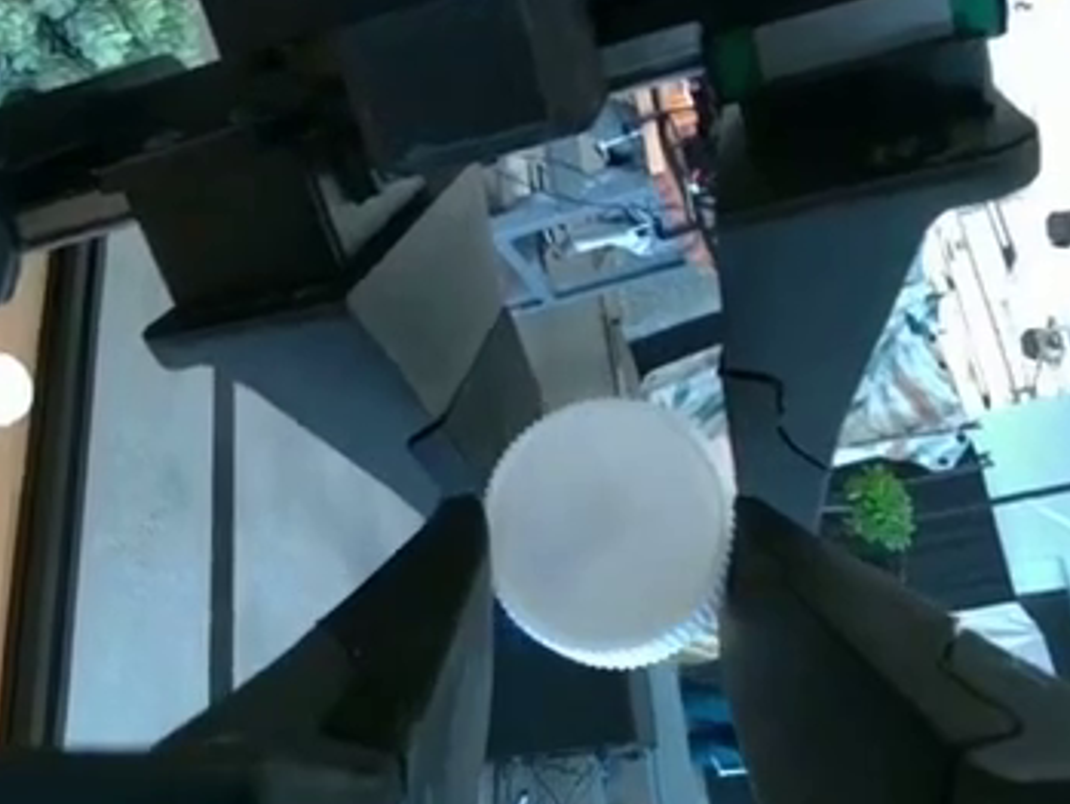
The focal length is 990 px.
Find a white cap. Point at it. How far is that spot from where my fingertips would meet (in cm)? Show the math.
Where the fingertips would meet: at (583, 551), depth ~ 10.9 cm
White cap: at (605, 492), depth ~ 10.4 cm
Forward = object depth - fingertip depth = 10.4 - 10.9 = -0.5 cm
Right of the fingertips ~ 0.2 cm
Down from the fingertips ~ -0.7 cm
Total distance = sqrt(forward**2 + right**2 + down**2) = sqrt((-0.5)**2 + 0.2**2 + (-0.7)**2) = 0.9 cm
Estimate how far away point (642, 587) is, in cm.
10.1
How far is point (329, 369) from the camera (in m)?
0.13
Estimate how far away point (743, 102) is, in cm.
11.4
